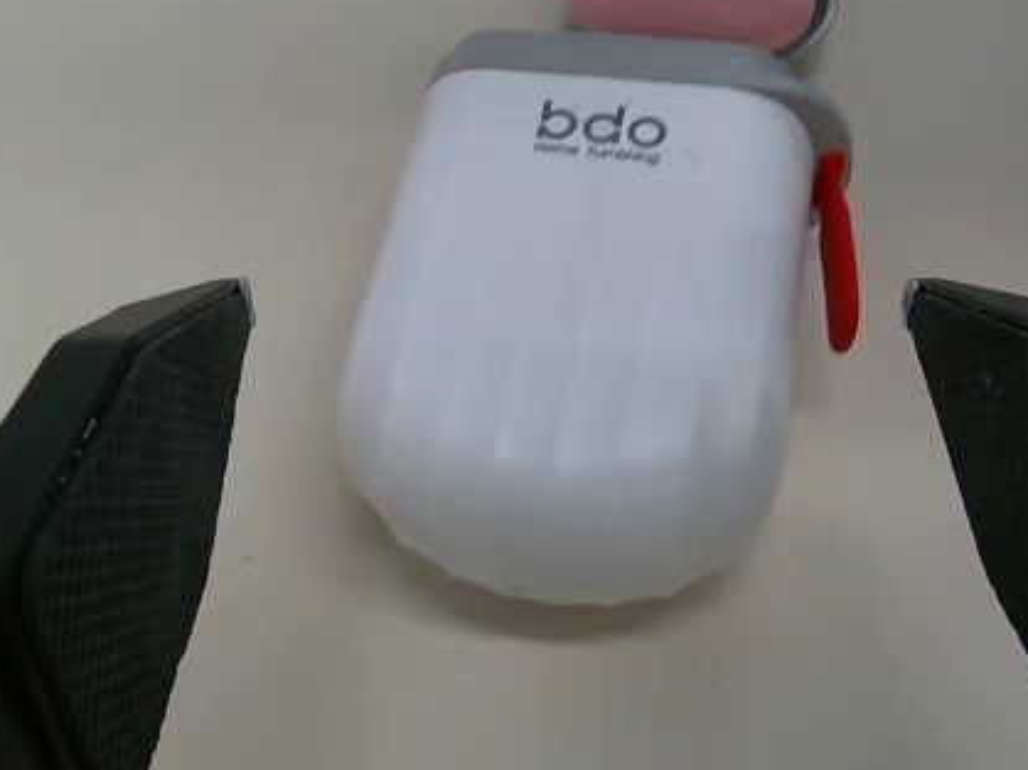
- In this image, is the white case narrower than 3 centimeters?
= nope
- Tell me the distance between the camera and the white case. Report lengths in cm. Leave out the unit.
= 12.4
